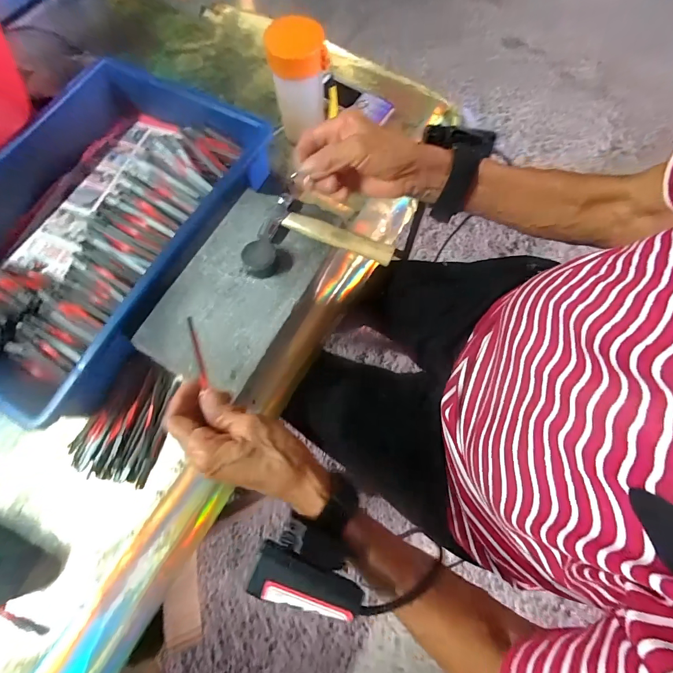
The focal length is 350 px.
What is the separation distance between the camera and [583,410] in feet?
0.679

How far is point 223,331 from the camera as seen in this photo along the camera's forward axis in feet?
1.201

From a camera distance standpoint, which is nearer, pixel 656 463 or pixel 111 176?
pixel 656 463

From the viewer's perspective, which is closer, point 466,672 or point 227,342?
point 466,672

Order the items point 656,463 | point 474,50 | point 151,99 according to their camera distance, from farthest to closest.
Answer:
point 474,50 → point 151,99 → point 656,463

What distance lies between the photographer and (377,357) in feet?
3.213

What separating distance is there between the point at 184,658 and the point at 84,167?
38.40 inches

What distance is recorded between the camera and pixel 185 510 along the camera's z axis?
1.250 feet

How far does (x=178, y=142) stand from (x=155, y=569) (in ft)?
1.641

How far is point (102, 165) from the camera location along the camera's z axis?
506mm

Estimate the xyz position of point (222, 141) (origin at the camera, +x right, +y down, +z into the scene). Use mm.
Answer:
(-154, -262, 468)

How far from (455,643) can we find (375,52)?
6.704 feet

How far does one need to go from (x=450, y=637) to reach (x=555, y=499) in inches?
4.35

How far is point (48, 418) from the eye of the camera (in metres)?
0.332

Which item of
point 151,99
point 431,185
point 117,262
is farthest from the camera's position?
point 151,99

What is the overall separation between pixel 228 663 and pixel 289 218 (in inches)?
35.78

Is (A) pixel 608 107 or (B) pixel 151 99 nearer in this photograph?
(B) pixel 151 99

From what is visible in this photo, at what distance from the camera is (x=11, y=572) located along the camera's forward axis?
319 millimetres

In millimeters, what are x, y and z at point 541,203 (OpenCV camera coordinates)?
(186, -121, 316)

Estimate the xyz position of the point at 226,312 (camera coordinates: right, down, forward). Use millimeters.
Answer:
(-119, -26, 374)

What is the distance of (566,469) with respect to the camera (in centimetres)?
21.0

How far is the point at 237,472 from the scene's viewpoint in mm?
231

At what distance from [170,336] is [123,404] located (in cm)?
10.0
